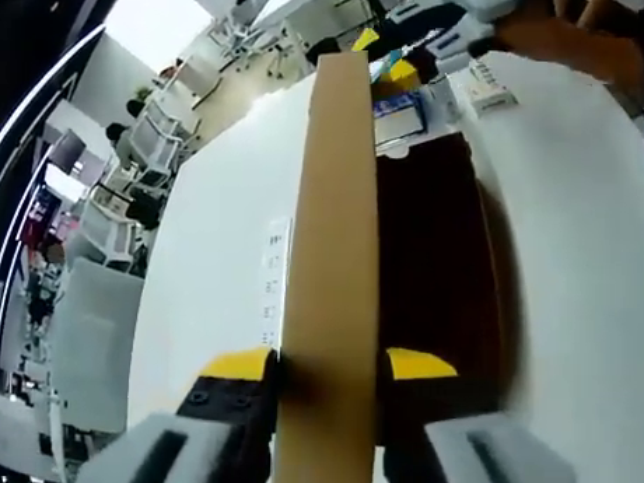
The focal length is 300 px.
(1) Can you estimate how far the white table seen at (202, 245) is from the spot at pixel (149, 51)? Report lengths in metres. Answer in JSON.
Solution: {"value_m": 5.221}
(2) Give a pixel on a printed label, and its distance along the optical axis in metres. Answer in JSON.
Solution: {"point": [270, 275], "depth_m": 0.481}
